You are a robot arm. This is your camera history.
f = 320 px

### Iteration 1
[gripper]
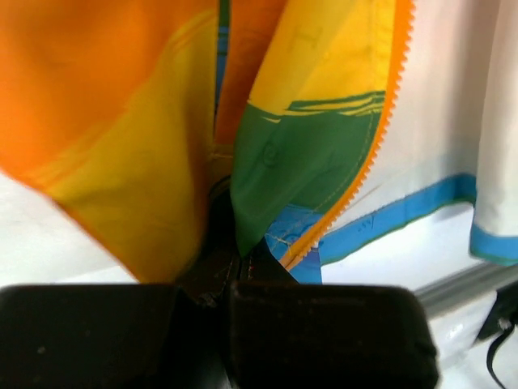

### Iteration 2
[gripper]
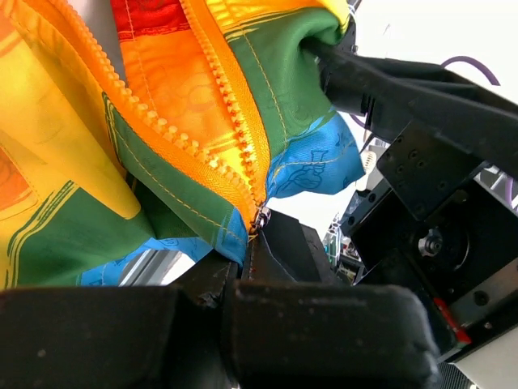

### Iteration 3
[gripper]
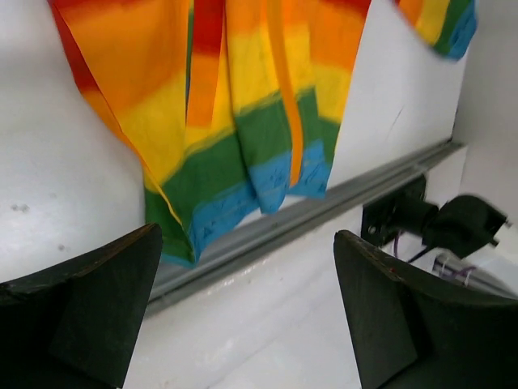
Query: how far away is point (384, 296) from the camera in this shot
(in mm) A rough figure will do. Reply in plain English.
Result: 90 mm or so.
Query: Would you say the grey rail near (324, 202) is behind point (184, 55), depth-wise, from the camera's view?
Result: Yes
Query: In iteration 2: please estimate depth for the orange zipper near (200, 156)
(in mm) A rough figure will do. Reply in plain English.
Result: 99 mm, roughly.
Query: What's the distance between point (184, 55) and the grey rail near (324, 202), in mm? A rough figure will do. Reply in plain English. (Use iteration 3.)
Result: My estimate is 268 mm.
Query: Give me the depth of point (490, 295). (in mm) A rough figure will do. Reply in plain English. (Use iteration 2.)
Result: The camera is 124 mm from point (490, 295).
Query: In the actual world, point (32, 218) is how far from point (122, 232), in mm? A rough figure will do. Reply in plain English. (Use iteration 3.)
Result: I'd say 64 mm.
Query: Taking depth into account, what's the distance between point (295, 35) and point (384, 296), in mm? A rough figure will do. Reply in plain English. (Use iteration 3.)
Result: I get 281 mm.
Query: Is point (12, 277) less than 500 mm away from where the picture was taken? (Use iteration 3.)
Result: Yes
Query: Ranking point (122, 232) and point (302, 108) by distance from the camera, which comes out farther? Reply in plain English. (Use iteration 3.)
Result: Point (302, 108).
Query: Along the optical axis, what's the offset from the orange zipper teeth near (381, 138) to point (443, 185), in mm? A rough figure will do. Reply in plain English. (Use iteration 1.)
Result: It's 42 mm farther away.
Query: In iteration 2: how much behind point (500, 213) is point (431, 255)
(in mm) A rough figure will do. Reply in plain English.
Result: About 22 mm.
